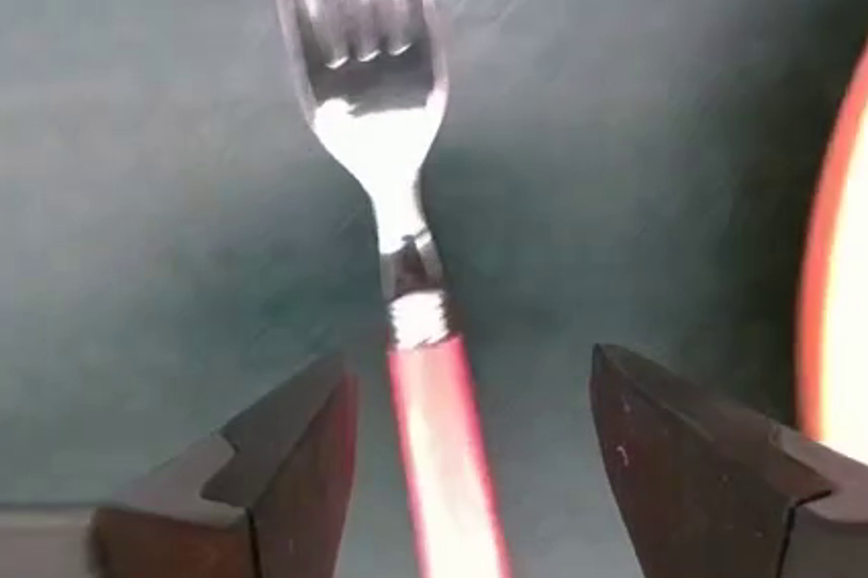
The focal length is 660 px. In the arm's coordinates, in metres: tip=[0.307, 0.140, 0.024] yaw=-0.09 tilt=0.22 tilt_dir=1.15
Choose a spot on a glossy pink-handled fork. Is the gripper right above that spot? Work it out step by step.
Glossy pink-handled fork: at (391, 215)
Spot straight below the gripper: (458, 343)
Gap right in the image ≈ -0.013 m
Gap up in the image ≈ 0.025 m
Image right, in the arm's axes = (cos(yaw), sin(yaw)) = (cos(-0.09), sin(-0.09)) = (0.996, -0.090)
Image up, in the arm's axes = (-sin(yaw), cos(yaw)) = (0.090, 0.996)
Move = gap right × image right + gap up × image up = -0.013 × (0.996, -0.090) + 0.025 × (0.090, 0.996) = (-0.011, 0.026) m
Target = tip + move = (0.307, 0.140) + (-0.011, 0.026) = (0.296, 0.166) m
Length of the move = √((-0.011)² + 0.026²) = 0.028 m
Lined up (within 0.02 m)? 0.028 ≥ 0.02, so no
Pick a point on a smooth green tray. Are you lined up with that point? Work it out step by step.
Smooth green tray: at (41, 193)
Spot straight below the gripper: (458, 343)
Gap right in the image ≈ -0.082 m
Gap up in the image ≈ 0.030 m
Image right, in the arm's axes = (cos(yaw), sin(yaw)) = (cos(-0.09), sin(-0.09)) = (0.996, -0.090)
Image up, in the arm's axes = (-sin(yaw), cos(yaw)) = (0.090, 0.996)
Move = gap right × image right + gap up × image up = -0.082 × (0.996, -0.090) + 0.030 × (0.090, 0.996) = (-0.079, 0.037) m
Target = tip + move = (0.307, 0.140) + (-0.079, 0.037) = (0.228, 0.177) m
Length of the move = √((-0.079)² + 0.037²) = 0.087 m
Lined up (within 0.02 m)? 0.087 ≥ 0.02, so no
